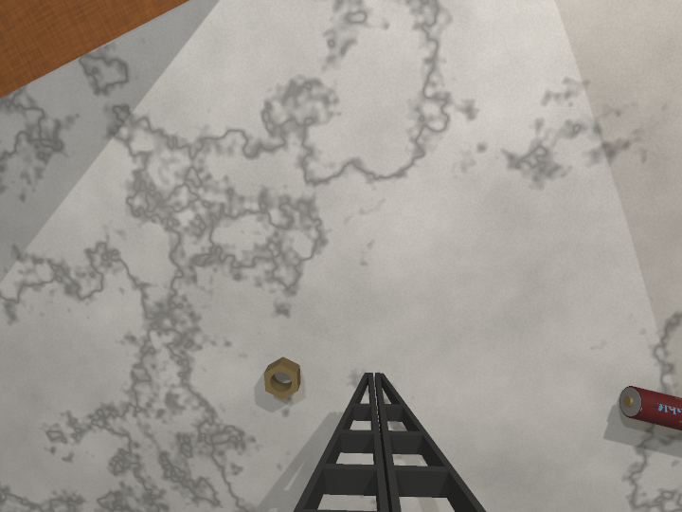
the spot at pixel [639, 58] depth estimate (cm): 16.0
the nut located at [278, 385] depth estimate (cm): 19.8
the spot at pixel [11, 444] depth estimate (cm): 22.2
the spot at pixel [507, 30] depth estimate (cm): 16.1
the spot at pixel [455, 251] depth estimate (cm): 18.2
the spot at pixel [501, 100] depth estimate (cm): 16.7
